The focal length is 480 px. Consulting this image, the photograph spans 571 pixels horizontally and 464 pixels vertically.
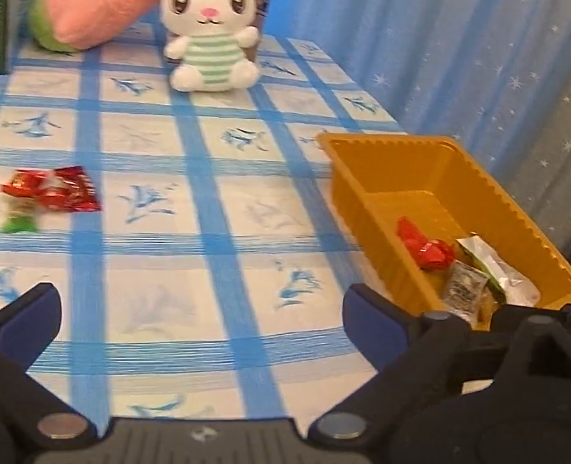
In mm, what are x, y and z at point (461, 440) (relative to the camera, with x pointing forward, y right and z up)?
(61, 26, -30)

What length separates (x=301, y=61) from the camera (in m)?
0.816

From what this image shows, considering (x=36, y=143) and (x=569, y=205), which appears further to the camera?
(x=569, y=205)

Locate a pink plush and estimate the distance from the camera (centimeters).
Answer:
[88, 6], 55.3 centimeters

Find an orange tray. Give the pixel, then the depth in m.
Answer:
(350, 185), 0.449 m

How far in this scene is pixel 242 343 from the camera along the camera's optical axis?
36.4 centimetres

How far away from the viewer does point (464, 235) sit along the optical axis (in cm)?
55.8

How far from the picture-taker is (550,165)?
3.994 feet

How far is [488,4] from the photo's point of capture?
0.888 meters

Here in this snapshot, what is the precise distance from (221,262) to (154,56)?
1.363ft

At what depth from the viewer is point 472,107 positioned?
108.4 centimetres

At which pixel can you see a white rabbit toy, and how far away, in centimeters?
[213,32], 57.4 centimeters

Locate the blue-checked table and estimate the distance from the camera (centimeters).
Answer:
(152, 300), 36.5 centimeters

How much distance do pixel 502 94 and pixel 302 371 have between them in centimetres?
98.4

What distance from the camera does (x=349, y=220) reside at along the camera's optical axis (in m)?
0.492

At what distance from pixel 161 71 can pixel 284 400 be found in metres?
0.504

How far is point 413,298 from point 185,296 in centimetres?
19.1

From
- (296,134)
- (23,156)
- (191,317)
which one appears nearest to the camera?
(191,317)

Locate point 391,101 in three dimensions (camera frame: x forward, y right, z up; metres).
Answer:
(1.018, 0.242, 0.280)

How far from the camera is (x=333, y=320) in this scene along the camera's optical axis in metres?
0.409

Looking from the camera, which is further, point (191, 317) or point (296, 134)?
point (296, 134)
